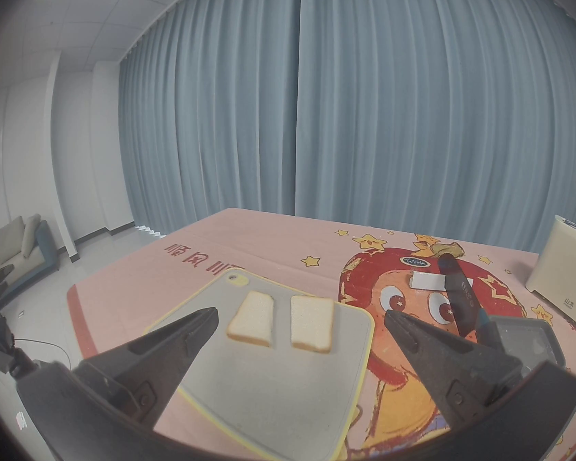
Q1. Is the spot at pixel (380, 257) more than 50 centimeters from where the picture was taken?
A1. no

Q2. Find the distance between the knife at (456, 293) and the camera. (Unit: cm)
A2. Maybe 18.5 centimeters.

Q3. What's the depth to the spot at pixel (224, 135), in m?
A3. Somewhere near 1.189 meters.

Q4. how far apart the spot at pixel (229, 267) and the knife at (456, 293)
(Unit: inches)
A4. Roughly 15.1 inches in a straight line.

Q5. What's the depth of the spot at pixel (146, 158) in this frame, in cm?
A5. Maybe 172.9 centimeters.

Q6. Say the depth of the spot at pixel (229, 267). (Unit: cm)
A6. It's about 33.4 centimeters away.

